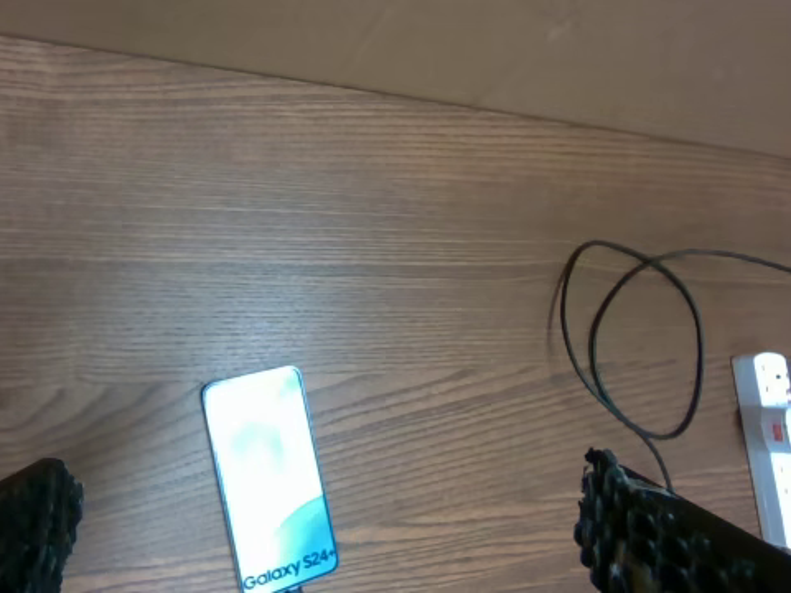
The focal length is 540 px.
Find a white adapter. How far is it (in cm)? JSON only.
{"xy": [785, 427], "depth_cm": 55.4}
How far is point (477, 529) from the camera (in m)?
0.462
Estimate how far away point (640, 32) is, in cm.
43.6
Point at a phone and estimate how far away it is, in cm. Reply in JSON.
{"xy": [257, 419], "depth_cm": 40.0}
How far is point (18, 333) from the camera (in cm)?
36.1
